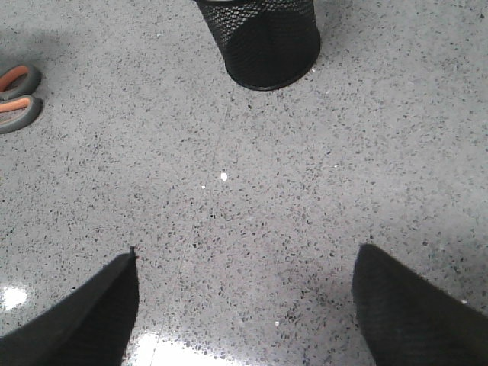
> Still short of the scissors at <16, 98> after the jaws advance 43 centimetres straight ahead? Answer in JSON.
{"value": false}
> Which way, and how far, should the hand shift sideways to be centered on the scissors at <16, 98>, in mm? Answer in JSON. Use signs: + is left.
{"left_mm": 225}
